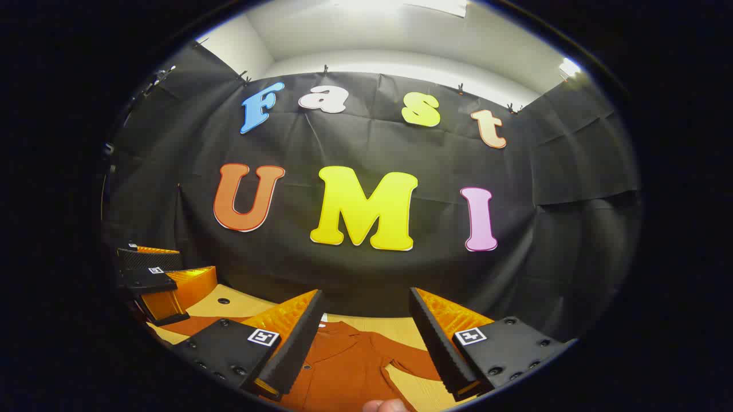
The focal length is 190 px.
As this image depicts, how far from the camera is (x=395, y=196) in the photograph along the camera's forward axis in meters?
0.61

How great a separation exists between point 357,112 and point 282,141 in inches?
13.36

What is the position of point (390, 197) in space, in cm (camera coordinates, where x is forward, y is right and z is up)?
(60.7, 7.5, 5.2)

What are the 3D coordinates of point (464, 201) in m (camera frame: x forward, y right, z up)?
(0.633, 0.372, 0.042)

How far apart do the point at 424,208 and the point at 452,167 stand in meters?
0.24

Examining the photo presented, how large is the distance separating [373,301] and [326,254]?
0.27 metres

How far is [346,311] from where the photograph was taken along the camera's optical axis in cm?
60.8

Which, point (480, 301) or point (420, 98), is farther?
point (420, 98)

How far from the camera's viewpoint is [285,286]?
58.2 centimetres

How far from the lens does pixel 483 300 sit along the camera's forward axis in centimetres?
60.7

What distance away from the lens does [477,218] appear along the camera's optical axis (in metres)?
0.62

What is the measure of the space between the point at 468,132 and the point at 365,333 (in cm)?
103.1

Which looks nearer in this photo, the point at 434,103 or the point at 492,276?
the point at 492,276

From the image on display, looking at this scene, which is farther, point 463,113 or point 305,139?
point 463,113

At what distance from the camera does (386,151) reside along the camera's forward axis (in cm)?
64.7

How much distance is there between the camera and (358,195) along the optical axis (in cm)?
60.1

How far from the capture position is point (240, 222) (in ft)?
1.87

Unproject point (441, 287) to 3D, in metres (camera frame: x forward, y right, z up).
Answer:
(0.601, 0.282, -0.329)

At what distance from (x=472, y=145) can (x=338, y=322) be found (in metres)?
1.00

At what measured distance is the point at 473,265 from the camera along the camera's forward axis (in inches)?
23.75

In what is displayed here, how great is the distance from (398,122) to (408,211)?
1.440 ft
